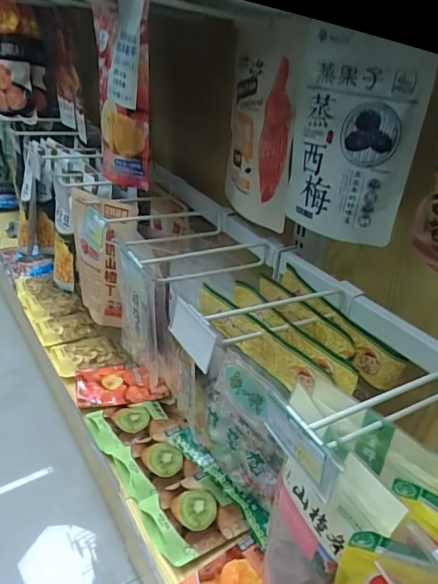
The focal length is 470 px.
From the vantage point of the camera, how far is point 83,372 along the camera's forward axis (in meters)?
0.895

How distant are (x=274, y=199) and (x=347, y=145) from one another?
0.142 meters

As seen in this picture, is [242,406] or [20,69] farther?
[20,69]

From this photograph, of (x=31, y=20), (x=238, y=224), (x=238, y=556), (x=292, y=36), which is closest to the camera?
(x=292, y=36)

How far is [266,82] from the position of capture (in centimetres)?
57.7

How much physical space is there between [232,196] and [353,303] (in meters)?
0.254

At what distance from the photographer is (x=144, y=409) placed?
82.1 centimetres

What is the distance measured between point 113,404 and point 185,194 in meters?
0.398

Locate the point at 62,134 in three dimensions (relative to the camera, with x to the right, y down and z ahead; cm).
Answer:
(-35.2, -35.5, 105.2)

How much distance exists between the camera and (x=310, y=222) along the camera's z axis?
1.737 feet

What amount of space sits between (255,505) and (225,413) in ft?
0.430

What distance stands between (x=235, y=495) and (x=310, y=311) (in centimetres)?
26.4

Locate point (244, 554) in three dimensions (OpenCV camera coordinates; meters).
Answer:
(0.034, 0.348, 0.620)

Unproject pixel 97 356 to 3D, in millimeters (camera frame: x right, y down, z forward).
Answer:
(-245, 130, 939)

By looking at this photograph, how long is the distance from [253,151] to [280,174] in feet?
0.154

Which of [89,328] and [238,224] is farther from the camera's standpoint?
[89,328]

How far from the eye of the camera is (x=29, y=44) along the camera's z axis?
1.042m

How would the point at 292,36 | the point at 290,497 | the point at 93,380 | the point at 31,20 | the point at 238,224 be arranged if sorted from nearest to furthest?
1. the point at 290,497
2. the point at 292,36
3. the point at 238,224
4. the point at 93,380
5. the point at 31,20

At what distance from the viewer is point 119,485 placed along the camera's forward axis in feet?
2.312

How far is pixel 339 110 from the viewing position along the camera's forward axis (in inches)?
18.98

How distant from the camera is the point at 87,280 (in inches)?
34.68

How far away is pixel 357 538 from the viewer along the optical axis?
0.310 meters

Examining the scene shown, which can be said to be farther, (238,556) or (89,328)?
(89,328)
